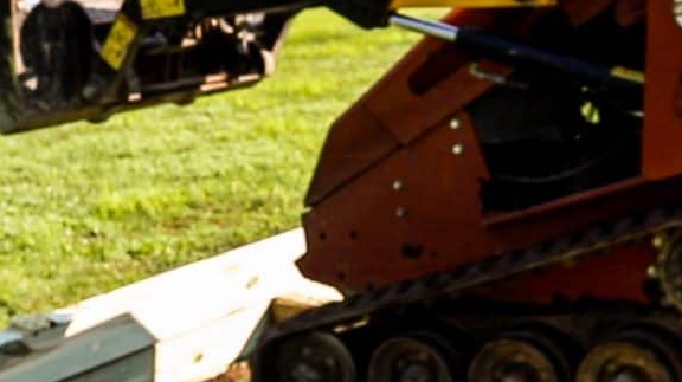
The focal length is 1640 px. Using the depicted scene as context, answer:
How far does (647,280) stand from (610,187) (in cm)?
28

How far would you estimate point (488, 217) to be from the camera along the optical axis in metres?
4.61

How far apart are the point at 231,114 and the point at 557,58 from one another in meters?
7.72

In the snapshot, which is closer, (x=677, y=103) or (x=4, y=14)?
(x=677, y=103)

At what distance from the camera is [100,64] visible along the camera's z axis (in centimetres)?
511

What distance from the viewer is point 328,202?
491cm

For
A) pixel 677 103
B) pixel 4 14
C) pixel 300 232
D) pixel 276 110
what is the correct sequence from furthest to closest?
pixel 276 110
pixel 300 232
pixel 4 14
pixel 677 103

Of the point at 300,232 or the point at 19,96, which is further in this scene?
the point at 300,232

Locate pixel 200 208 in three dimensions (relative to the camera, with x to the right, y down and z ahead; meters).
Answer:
(-0.71, 0.09, 8.45)

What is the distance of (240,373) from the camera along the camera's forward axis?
562 cm

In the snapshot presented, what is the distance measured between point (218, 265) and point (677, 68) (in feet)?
7.13

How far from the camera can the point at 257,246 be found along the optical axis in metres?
5.87

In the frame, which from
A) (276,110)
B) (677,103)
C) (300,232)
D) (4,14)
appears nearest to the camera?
(677,103)

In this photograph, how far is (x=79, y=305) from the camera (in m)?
5.31

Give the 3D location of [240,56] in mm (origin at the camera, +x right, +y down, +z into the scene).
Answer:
(-343, -464, 5736)

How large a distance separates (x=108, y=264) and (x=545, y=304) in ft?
10.6

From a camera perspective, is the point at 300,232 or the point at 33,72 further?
the point at 300,232

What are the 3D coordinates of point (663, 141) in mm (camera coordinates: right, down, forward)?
(803, -125, 4055)

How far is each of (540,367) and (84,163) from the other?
241 inches

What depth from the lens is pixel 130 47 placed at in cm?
505

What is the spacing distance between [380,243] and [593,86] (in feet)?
2.66

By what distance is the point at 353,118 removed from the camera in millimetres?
4846

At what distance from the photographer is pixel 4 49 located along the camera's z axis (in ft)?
16.2
